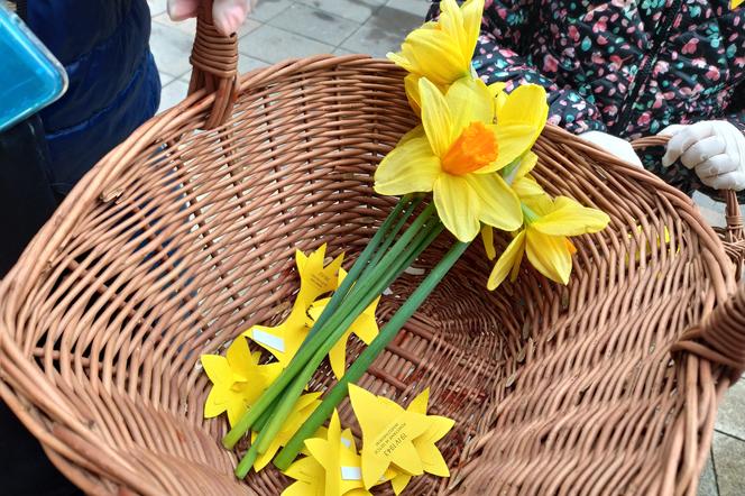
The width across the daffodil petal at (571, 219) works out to 2.4 centimeters.
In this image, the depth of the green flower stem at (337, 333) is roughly 56.2 centimeters.
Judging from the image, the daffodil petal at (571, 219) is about 5.1 centimeters long.
